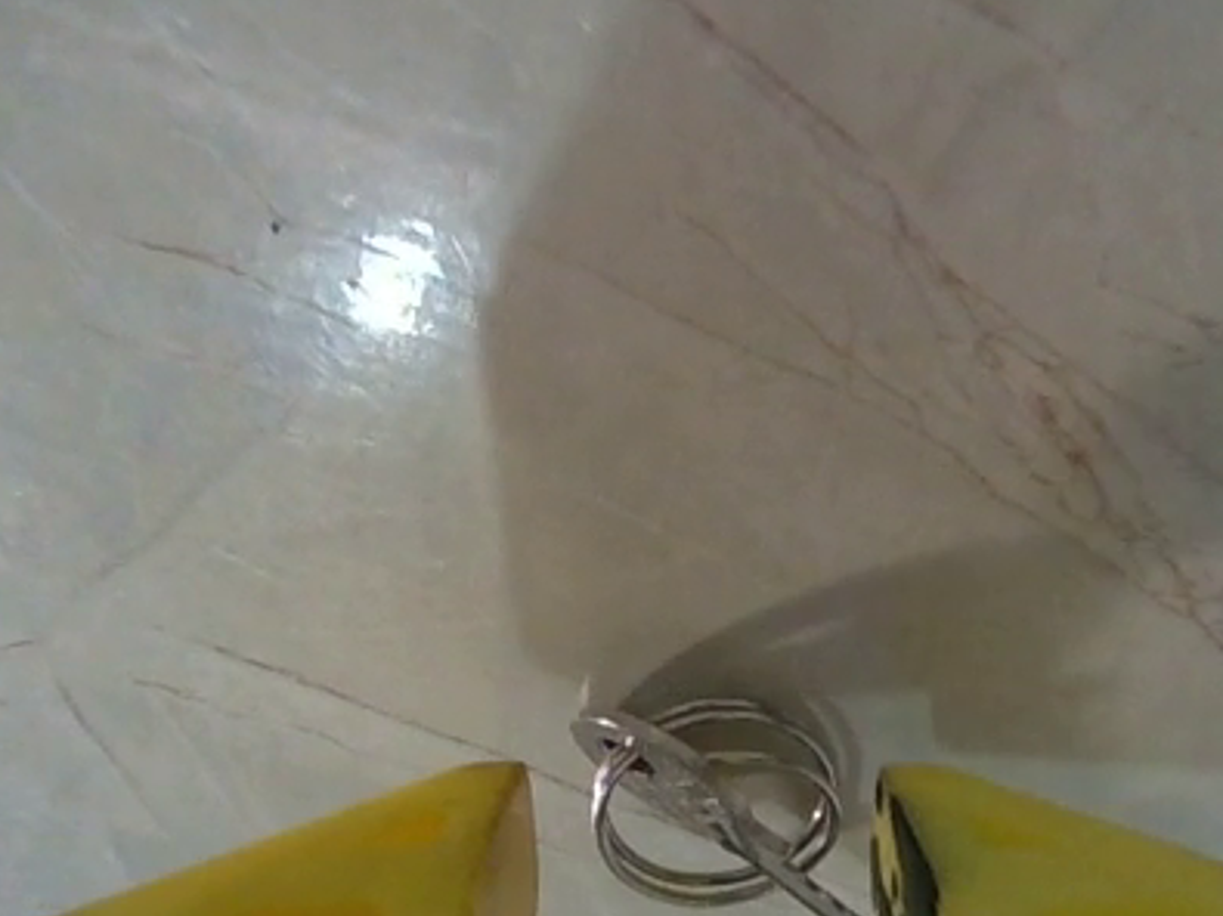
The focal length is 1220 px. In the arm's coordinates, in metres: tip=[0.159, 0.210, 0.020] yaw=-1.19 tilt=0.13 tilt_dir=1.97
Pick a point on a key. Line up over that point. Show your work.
Key: at (682, 769)
Where the gripper would land: (717, 727)
Error right in the picture ≈ -0.004 m
Error up in the picture ≈ -0.004 m
Picture right, in the arm's axes = (cos(yaw), sin(yaw)) = (cos(-1.19), sin(-1.19)) = (0.372, -0.928)
Picture up, in the arm's axes = (-sin(yaw), cos(yaw)) = (0.928, 0.372)
Move = error right · picture right + error up · picture up = -0.004 · (0.372, -0.928) + (-0.004) · (0.928, 0.372) = (-0.005, 0.002) m
New position = tip + move = (0.159, 0.210) + (-0.005, 0.002) = (0.154, 0.212) m
Length of the move = √((-0.005)² + 0.002²) = 0.005 m
Lined up already (within 0.02 m)? 0.005 < 0.02, so yes
